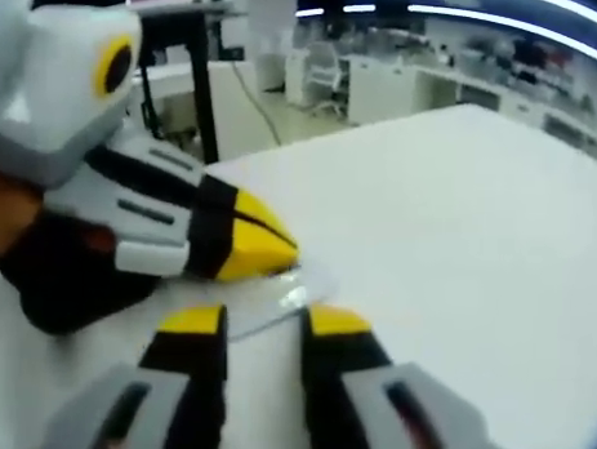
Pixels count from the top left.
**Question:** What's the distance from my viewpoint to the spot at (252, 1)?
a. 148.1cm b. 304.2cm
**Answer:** b. 304.2cm

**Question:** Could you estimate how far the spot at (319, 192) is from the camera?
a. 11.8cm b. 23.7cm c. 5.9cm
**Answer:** b. 23.7cm

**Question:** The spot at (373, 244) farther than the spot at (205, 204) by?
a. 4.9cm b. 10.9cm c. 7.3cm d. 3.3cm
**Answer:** a. 4.9cm

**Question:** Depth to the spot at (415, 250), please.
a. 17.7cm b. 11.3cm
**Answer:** a. 17.7cm

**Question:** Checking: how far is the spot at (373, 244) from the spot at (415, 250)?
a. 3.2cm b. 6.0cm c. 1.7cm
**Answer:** a. 3.2cm

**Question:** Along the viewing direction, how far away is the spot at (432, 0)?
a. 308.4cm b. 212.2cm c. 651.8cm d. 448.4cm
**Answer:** a. 308.4cm

